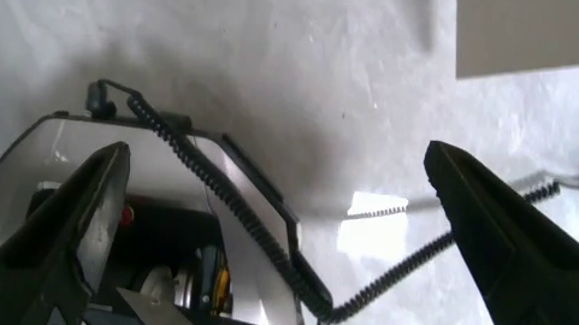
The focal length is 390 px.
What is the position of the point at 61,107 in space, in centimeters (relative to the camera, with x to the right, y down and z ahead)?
(-44.8, -10.8, 73.4)

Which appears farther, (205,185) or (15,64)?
(15,64)

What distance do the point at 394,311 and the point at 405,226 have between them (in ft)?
0.502

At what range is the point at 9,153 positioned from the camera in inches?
22.06

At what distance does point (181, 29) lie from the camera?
68.2 centimetres

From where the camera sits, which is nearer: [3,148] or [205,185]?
[205,185]

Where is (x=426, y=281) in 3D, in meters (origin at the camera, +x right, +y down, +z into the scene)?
(0.240, 0.210, 0.724)

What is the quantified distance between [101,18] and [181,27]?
15.1 cm

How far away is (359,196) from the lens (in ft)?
2.466

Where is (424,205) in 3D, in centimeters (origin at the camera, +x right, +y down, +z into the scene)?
(24.4, 7.8, 74.7)

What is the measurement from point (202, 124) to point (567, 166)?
24.94 inches

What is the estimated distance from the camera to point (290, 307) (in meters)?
0.508

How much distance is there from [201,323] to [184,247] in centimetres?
22.1

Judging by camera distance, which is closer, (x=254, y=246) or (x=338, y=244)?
(x=254, y=246)

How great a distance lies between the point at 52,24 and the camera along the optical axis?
69.4 cm

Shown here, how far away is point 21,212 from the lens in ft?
1.831

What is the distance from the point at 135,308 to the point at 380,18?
57.0 cm

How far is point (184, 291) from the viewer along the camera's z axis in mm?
492

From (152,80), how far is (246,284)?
0.418 metres

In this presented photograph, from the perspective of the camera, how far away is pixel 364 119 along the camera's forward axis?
71.1 cm

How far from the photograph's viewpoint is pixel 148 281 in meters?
0.438
